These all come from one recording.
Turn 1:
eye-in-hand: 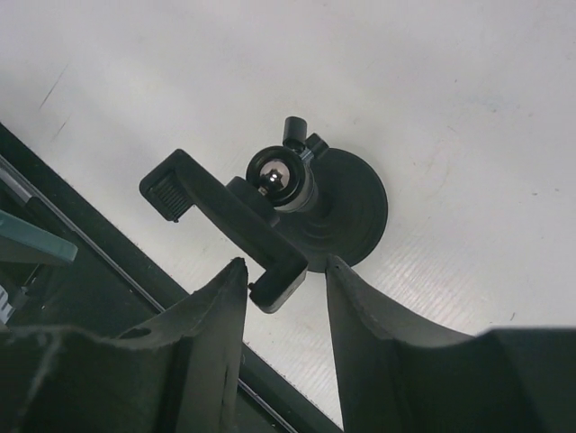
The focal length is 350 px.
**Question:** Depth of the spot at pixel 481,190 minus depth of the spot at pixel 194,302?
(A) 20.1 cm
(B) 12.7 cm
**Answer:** (A)

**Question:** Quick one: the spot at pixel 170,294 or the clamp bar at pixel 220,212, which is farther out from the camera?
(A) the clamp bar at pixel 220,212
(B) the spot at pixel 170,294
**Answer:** (B)

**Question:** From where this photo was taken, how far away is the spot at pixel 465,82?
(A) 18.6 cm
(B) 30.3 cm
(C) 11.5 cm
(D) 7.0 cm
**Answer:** (B)

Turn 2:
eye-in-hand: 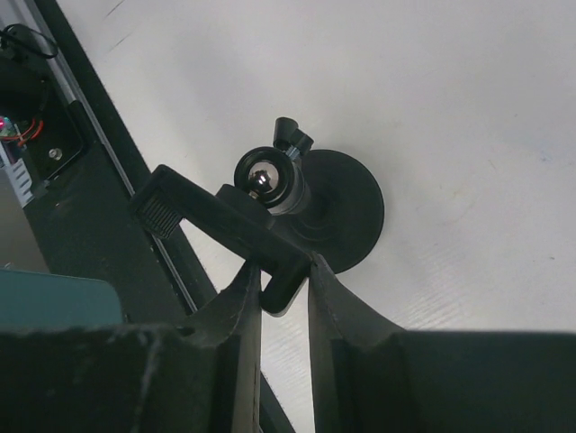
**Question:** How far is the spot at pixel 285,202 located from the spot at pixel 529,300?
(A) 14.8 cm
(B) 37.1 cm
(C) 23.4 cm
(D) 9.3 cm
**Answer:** (C)

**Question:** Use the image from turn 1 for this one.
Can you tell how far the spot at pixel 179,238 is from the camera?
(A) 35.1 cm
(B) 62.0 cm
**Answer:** (A)

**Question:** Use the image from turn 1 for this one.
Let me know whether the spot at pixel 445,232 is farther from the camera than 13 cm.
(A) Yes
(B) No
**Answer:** (A)

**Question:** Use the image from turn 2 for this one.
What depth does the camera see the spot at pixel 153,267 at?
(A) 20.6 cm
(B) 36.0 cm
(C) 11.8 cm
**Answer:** (B)

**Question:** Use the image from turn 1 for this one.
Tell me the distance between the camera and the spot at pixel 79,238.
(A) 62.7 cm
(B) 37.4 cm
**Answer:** (B)

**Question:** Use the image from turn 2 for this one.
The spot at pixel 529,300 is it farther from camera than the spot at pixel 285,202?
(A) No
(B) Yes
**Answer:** (B)

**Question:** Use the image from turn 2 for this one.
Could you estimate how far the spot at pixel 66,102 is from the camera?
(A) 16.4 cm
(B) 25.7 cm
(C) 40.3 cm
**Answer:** (C)

